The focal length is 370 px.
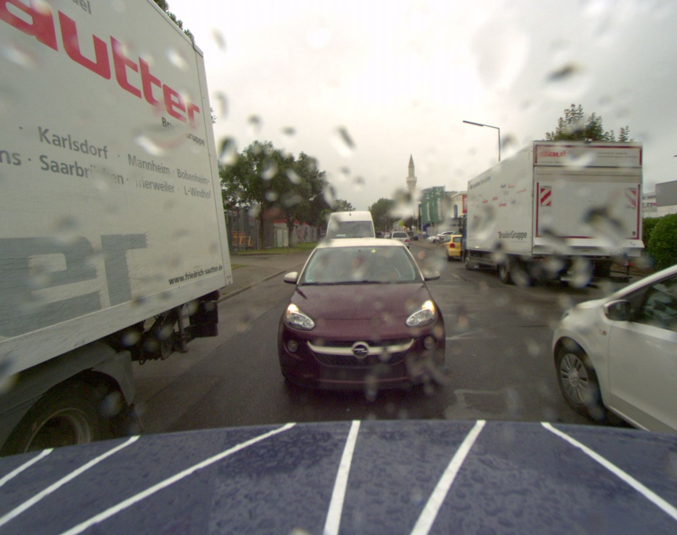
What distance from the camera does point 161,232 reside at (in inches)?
123

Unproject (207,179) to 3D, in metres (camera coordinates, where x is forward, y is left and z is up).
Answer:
(4.08, 1.43, 0.97)

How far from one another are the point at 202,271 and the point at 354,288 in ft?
6.54

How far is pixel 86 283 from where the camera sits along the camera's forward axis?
2.30m

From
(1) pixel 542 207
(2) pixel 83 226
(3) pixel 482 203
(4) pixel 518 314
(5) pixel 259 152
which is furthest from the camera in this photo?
(5) pixel 259 152

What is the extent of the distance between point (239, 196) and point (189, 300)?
1182 inches

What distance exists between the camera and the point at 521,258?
9.24 m

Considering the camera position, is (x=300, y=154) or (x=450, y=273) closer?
(x=450, y=273)

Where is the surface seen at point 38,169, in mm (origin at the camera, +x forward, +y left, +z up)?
(2036, 1604, 534)

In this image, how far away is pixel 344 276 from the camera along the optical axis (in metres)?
5.59

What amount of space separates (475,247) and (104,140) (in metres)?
12.6

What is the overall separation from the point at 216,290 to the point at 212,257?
37 centimetres

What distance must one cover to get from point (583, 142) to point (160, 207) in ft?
63.7

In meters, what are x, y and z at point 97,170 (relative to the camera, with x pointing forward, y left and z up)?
(2.46, 1.56, 0.64)

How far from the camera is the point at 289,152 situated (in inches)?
1206

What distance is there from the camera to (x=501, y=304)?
844cm

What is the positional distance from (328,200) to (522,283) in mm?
31581

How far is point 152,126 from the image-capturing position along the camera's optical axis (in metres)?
3.12

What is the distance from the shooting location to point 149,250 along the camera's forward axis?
2958 millimetres

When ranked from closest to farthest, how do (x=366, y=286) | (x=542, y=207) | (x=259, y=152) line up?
(x=366, y=286)
(x=542, y=207)
(x=259, y=152)

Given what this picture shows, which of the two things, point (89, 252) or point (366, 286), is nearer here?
point (89, 252)

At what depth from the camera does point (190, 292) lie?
3422mm

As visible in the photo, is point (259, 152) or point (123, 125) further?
point (259, 152)
